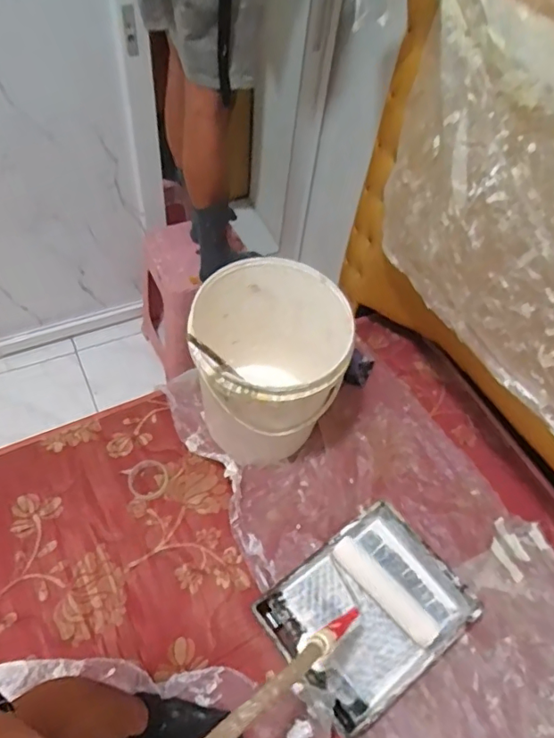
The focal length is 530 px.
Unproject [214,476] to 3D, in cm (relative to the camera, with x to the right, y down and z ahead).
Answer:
(-13.7, 23.8, 114.2)

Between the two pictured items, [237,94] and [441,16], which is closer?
[441,16]

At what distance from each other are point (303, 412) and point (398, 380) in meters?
0.381

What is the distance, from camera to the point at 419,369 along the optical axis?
135.1 centimetres

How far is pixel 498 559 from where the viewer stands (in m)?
1.072

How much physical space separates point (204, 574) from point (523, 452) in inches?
32.18

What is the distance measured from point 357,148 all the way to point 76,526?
138.8cm

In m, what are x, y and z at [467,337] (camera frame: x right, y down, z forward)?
(0.338, -0.054, 0.946)

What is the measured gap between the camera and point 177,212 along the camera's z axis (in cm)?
175.5

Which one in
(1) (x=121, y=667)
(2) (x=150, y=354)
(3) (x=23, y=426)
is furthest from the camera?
(2) (x=150, y=354)

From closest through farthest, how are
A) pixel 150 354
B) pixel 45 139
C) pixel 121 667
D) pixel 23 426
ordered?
pixel 121 667 < pixel 45 139 < pixel 23 426 < pixel 150 354

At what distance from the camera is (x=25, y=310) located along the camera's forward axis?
66.53 inches

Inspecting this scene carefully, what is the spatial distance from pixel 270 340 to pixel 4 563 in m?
0.713

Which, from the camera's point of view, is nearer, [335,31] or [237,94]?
[237,94]

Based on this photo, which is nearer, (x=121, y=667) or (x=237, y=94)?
(x=121, y=667)

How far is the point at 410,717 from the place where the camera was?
907mm

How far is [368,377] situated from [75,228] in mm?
969

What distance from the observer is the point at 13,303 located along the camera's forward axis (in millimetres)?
1659

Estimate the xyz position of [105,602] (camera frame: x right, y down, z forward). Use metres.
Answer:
(-0.333, 0.455, 0.995)

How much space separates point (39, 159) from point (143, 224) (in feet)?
1.160

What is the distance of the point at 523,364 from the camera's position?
2.784 ft

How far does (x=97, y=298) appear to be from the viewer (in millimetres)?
1762

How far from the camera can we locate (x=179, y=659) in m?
0.963
